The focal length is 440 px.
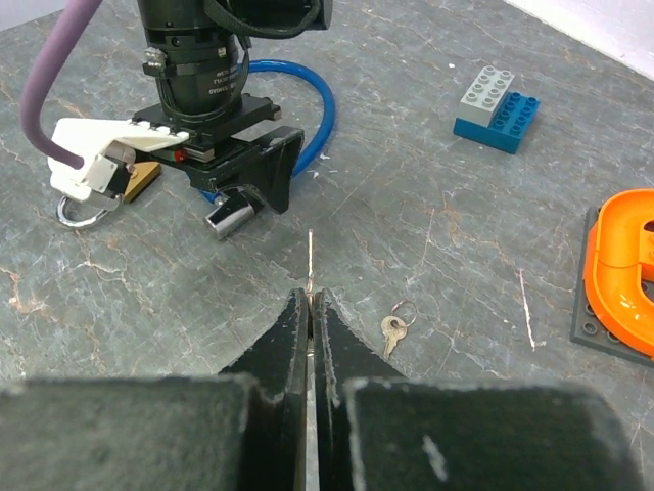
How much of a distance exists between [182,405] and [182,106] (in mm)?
280

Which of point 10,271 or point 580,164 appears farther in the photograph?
point 580,164

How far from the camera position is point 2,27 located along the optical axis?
0.682m

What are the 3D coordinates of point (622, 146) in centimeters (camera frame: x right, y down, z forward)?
(28.4, -9.5, 42.8)

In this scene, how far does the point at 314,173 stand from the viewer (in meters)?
0.430

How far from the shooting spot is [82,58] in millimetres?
570

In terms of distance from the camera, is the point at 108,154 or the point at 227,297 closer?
the point at 108,154

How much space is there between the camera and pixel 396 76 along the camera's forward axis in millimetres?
509

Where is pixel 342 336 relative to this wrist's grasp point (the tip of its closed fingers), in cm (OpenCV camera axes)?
(0.9, 0.3, -4.8)

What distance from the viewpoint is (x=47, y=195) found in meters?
0.434

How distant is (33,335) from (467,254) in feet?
1.183

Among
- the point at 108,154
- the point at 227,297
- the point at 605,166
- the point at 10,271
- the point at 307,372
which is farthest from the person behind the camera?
the point at 605,166

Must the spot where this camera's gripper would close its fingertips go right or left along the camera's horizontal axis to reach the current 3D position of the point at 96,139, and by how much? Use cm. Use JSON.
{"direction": "left", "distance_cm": 12.9}

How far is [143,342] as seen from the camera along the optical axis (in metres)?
0.341

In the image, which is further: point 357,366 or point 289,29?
point 289,29

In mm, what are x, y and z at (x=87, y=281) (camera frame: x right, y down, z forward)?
(-207, 31, 374)

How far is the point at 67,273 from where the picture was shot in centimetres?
38.0

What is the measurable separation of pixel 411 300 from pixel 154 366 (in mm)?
203

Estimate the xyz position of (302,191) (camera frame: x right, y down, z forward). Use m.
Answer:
(-0.023, -0.051, 0.418)

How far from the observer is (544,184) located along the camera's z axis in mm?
407

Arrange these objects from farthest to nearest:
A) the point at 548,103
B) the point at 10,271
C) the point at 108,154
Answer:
the point at 548,103 → the point at 10,271 → the point at 108,154

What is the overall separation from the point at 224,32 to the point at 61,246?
256mm

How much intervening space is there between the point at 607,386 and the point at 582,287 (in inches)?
2.84

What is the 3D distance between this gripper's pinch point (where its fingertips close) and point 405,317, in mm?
205

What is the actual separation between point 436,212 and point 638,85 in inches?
11.28

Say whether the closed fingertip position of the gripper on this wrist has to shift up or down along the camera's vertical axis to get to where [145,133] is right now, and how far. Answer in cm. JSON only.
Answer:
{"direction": "up", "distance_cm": 8.7}

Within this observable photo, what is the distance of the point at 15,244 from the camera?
1.317 feet
